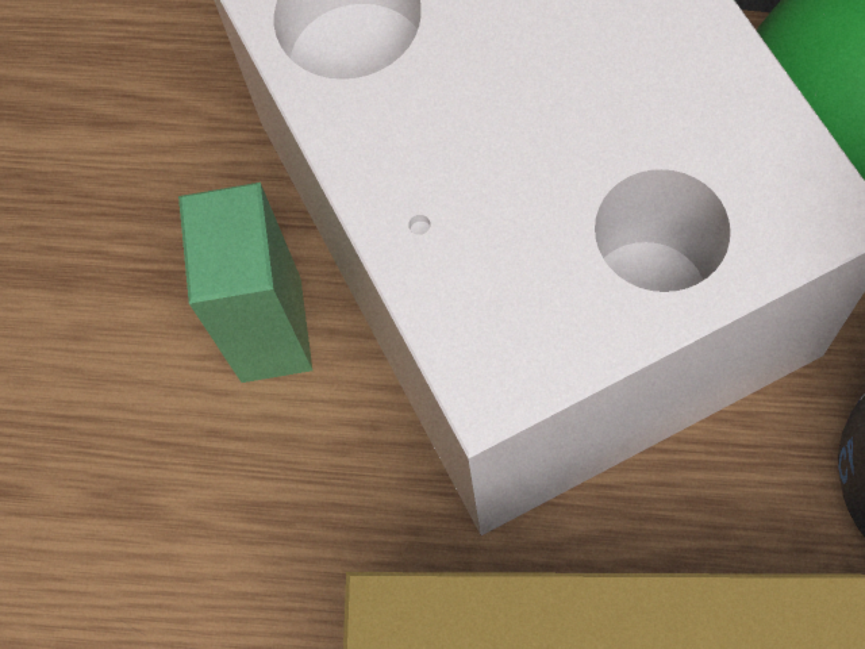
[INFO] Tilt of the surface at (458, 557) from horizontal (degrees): 0
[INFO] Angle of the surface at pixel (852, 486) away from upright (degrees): 0
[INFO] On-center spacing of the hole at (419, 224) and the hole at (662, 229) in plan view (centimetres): 4.6
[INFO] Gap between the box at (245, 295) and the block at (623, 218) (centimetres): 0.9
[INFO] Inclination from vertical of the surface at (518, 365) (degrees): 90
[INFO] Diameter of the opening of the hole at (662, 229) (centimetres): 2.5
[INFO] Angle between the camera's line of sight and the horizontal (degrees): 69
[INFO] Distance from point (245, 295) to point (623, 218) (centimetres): 7.9
